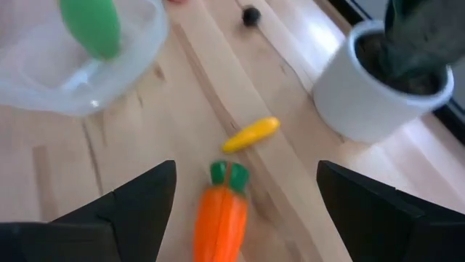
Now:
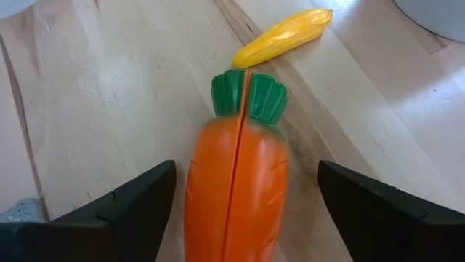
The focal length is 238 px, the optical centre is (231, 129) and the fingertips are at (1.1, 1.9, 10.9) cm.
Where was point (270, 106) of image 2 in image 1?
[240, 181]
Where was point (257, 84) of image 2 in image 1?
[234, 169]
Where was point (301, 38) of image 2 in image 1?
[262, 136]
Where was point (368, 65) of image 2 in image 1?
[299, 152]
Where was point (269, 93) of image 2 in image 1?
[240, 174]
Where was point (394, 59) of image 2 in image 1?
[315, 148]
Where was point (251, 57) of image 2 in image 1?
[233, 147]
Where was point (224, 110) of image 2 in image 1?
[217, 182]
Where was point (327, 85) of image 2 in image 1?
[275, 164]
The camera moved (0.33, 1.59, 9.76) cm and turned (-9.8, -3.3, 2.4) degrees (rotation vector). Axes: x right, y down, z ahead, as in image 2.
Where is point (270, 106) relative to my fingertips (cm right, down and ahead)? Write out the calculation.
Match in image 1: (240, 181)
Lens distortion: small
With the camera's turn undone = (240, 181) rotated by (9.8, 3.3, -2.4) degrees = (255, 139)
Parallax in y = 139 - 106 = 33 px
Pixels from centre = 139 - 129 = 10 px
Depth = (focal length * move down - pixels from centre * move ahead) / parallax = (238 * 1.59 - 10 * 9.76) / 33 = (378.42 - 97.6) / 33 = 280.82 / 33 = 8.5 cm
Right of the camera = (x - centre x) * depth / focal length = (270 - 231) * 8.5 / 238 = 1.4 cm
Down from the camera = (y - centre y) * depth / focal length = (106 - 129) * 8.5 / 238 = -0.8 cm
Offset = (right, down, depth) - fingertips = (1.4, -0.8, 8.5) - (1.1, 1.9, 10.9) = (0.3, -2.7, -2.4) cm
Would the fingertips close on that exact spot? no
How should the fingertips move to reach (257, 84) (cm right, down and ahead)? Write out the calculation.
Match in image 1: (234, 169)
Lens distortion: small
With the camera's turn undone = (234, 169) rotated by (9.8, 3.3, -2.4) degrees = (248, 128)
Parallax in y = 128 - 84 = 44 px
Pixels from centre = 128 - 129 = -1 px
Depth = (focal length * move down - pixels from centre * move ahead) / parallax = (238 * 1.59 - (-1) * 9.76) / 44 = (378.42 - (-9.76)) / 44 = 388.18 / 44 = 8.8 cm
Right of the camera = (x - centre x) * depth / focal length = (257 - 231) * 8.8 / 238 = 1.0 cm
Down from the camera = (y - centre y) * depth / focal length = (84 - 129) * 8.8 / 238 = -1.7 cm
Offset = (right, down, depth) - fingertips = (1.0, -1.7, 8.8) - (1.1, 1.9, 10.9) = (-0.1, -3.6, -2.1) cm
Would the fingertips close on that exact spot? no
